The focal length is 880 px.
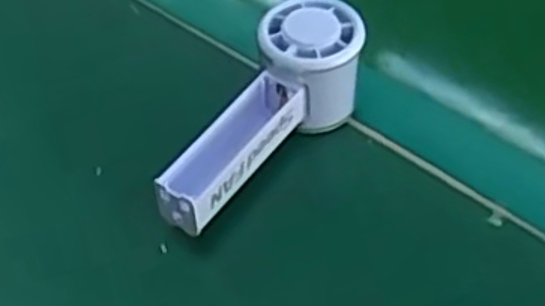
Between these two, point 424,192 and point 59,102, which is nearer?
point 424,192

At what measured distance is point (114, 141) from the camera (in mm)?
515

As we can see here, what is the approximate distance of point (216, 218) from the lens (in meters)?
0.476

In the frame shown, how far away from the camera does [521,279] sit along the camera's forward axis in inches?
17.88

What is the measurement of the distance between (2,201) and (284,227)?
0.164m

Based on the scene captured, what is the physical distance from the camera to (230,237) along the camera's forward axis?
1.565ft

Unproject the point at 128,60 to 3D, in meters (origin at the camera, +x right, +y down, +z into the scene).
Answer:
(-0.091, -0.058, 0.557)

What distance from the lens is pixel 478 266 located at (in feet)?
1.510

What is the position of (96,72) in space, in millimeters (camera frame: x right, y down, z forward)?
(-111, -51, 555)

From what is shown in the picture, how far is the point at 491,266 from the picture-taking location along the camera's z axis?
0.460 metres

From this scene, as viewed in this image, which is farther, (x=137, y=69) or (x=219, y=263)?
(x=137, y=69)

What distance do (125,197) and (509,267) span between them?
0.209 m

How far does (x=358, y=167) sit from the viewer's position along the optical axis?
0.507 metres

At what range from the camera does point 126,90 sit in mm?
537

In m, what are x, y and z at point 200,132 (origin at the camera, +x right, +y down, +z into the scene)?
(-0.038, -0.011, 0.467)

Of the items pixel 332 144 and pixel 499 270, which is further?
pixel 332 144

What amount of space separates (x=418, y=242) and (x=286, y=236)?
0.070 meters

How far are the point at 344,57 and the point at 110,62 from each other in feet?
0.526

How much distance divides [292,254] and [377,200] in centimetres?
5.9

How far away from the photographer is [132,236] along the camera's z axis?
1.563 ft

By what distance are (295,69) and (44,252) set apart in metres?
0.170
